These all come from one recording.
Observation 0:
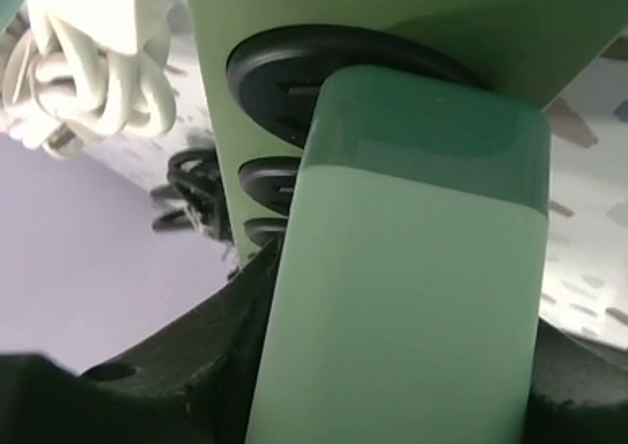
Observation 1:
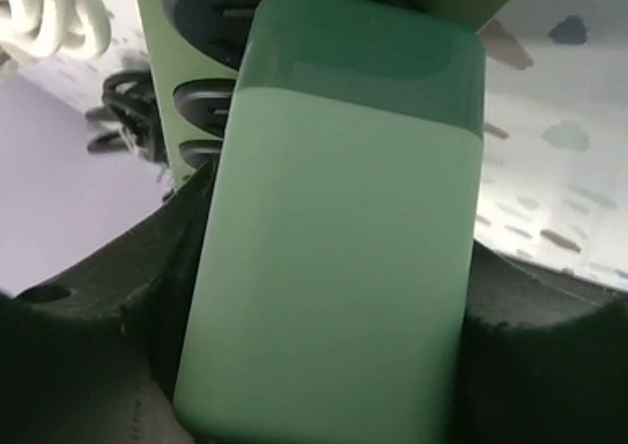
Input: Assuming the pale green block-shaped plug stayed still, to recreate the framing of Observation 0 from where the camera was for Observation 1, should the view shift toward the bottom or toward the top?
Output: toward the top
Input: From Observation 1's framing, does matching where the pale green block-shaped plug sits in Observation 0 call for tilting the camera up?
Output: yes
